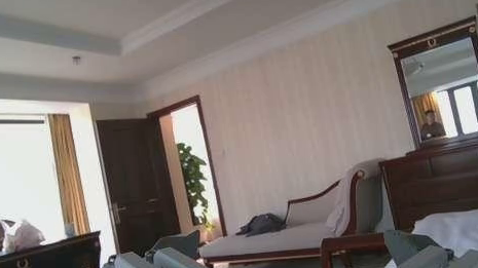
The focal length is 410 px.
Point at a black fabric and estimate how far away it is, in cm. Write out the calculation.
Location: (263, 224)
Endpoints: (240, 227), (283, 220)
Size in the image = √((283 − 240)² + (227 − 220)²) = 44 px
Physical size ≈ 46.6 cm
Depth = focal length × physical size / size in the image = 410 × 46.6 / 44 = 434.2 cm
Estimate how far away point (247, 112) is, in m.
4.56
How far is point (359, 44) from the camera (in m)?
3.87
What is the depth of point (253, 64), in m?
4.49
